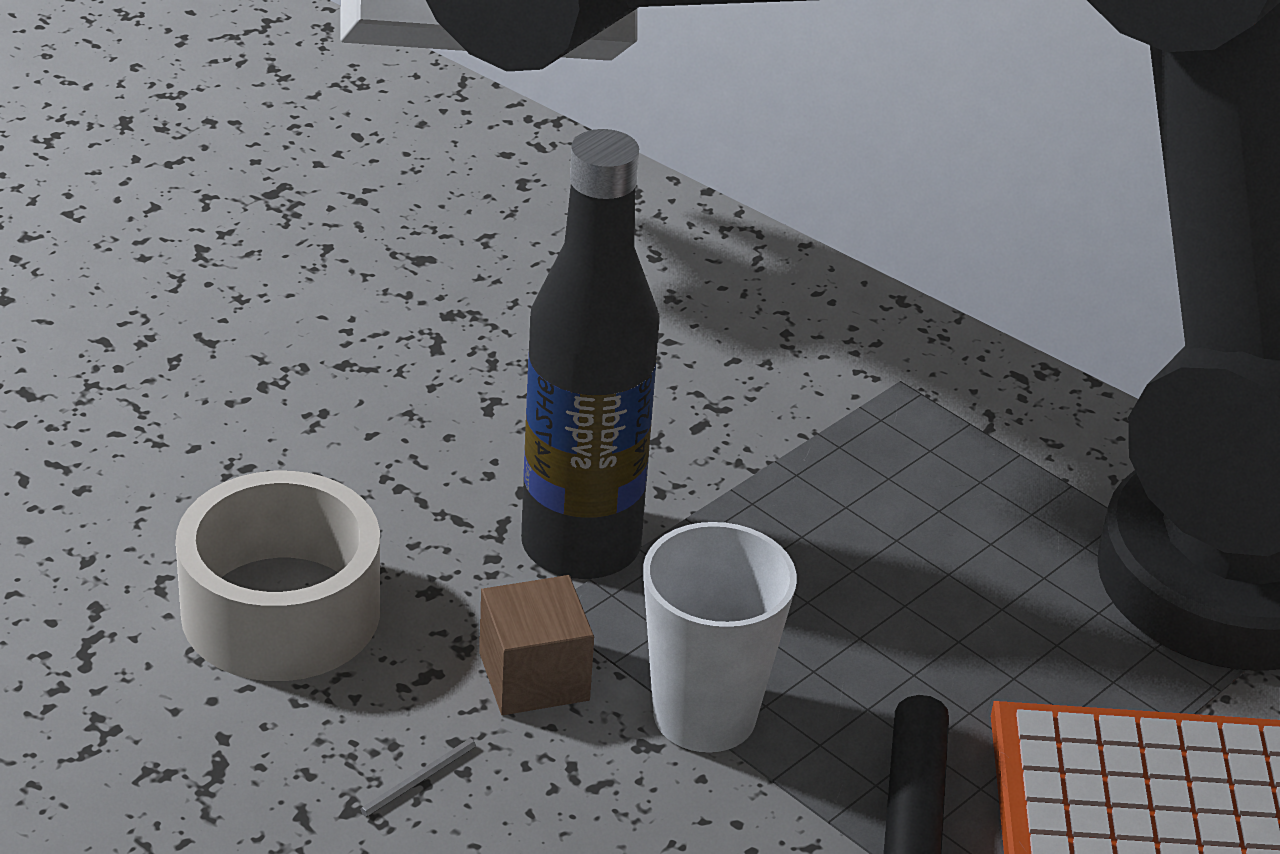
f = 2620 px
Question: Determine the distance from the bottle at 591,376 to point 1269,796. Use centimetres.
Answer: 36

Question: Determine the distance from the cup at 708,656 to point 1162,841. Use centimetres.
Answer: 22

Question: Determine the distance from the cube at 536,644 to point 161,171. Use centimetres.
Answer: 49

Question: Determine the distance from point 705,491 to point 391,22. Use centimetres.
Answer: 29

